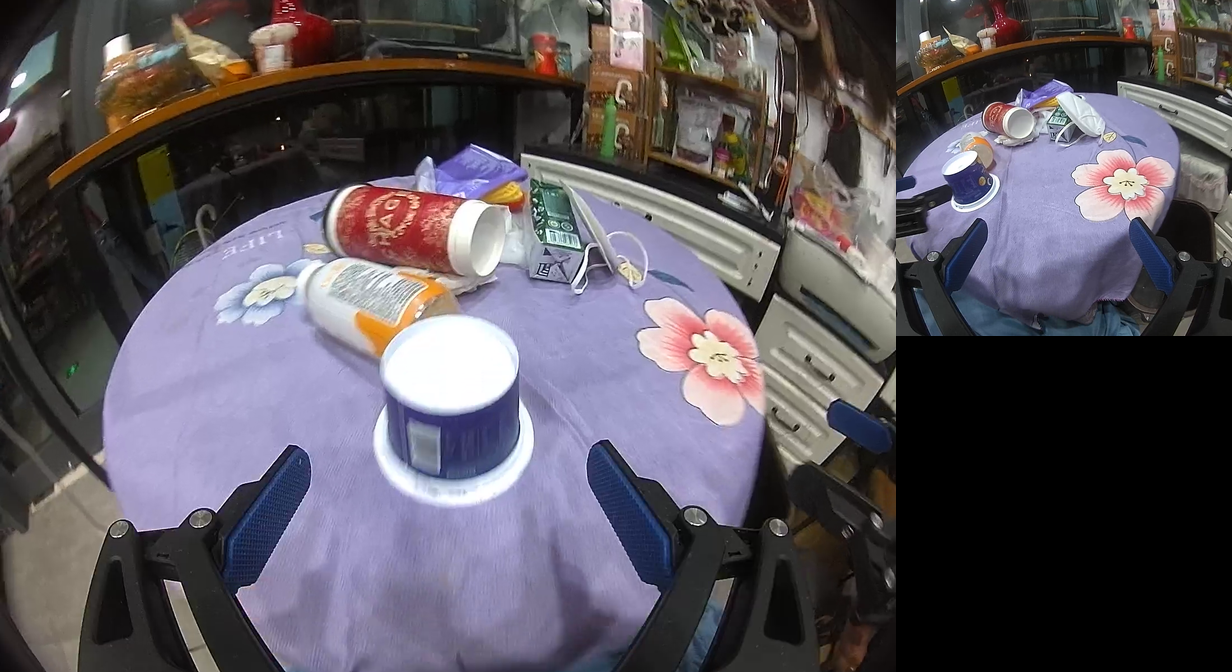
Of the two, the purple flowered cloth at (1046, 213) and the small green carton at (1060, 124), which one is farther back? the small green carton
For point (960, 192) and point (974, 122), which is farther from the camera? point (974, 122)
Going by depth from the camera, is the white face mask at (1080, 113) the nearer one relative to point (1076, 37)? yes
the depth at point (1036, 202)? around 22.7cm
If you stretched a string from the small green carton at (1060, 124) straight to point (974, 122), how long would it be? around 44.7cm
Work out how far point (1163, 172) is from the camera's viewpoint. around 23.9cm
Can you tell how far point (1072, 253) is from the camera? around 16.1cm
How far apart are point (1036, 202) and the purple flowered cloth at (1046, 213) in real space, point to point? around 2.6cm
